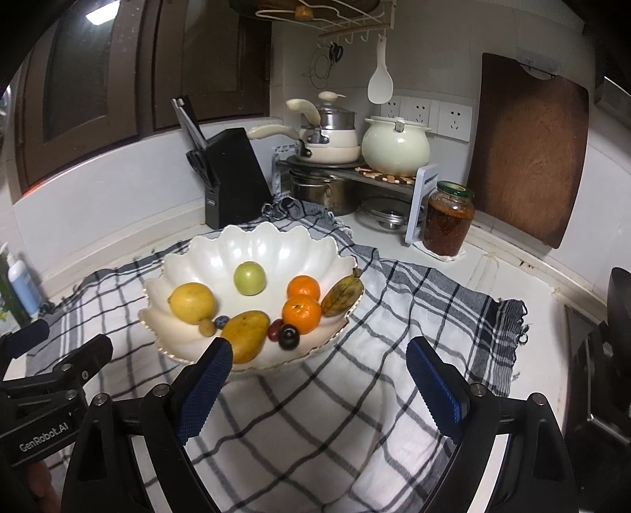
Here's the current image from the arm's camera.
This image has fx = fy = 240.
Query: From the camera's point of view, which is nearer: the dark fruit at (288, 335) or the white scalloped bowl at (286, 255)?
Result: the dark fruit
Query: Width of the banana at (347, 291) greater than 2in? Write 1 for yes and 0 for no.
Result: 0
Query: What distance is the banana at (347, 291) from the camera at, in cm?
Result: 23.9cm
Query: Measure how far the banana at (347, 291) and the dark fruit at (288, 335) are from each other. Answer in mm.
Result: 82mm
